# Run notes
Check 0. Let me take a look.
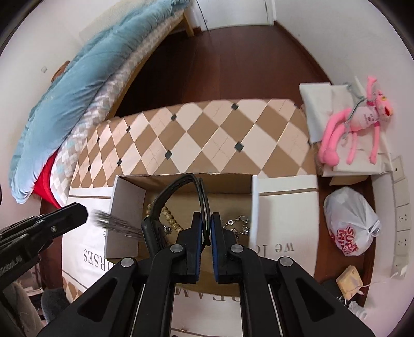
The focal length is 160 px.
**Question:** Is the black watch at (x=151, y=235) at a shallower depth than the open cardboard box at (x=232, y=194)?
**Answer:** yes

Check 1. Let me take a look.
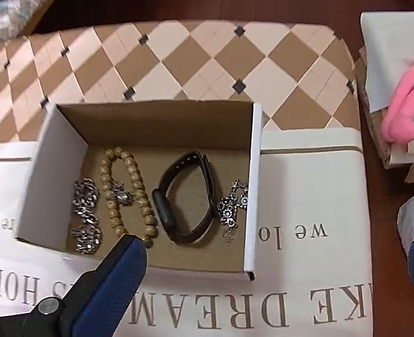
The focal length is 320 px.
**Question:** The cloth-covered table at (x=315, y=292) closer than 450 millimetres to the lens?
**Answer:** yes

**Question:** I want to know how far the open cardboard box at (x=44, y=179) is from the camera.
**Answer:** 241 millimetres

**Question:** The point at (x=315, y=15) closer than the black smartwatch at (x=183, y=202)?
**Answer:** no

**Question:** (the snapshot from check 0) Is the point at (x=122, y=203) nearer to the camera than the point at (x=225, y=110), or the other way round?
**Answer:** the point at (x=122, y=203)

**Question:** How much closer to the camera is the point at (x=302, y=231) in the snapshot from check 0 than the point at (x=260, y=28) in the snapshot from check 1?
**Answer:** 174 millimetres

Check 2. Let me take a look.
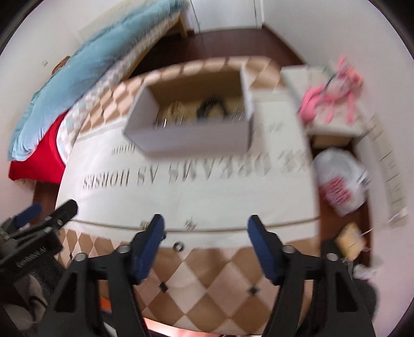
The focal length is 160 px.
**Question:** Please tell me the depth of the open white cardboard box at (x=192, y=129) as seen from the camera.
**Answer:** 191 millimetres

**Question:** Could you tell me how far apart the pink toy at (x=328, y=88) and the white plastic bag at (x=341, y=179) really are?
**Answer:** 408 millimetres

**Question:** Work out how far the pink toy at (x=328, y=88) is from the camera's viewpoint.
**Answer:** 468 millimetres

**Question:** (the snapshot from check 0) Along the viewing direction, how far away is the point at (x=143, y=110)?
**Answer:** 1027 millimetres

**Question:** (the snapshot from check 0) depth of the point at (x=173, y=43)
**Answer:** 1415 millimetres

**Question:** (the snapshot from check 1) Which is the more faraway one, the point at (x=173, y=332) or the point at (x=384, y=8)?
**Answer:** the point at (x=384, y=8)

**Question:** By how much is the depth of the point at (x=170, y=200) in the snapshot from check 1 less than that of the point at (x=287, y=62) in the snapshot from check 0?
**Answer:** 599 millimetres

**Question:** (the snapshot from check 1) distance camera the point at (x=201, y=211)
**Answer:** 266 millimetres

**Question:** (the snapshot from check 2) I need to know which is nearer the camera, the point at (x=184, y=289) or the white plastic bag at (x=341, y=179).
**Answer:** the point at (x=184, y=289)

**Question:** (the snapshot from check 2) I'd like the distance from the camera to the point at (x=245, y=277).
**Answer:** 166 millimetres

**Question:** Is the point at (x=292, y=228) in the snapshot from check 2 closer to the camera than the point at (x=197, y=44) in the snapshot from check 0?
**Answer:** yes

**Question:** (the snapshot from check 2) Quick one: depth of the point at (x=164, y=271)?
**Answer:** 188 millimetres

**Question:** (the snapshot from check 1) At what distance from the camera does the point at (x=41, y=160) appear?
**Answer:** 237 millimetres

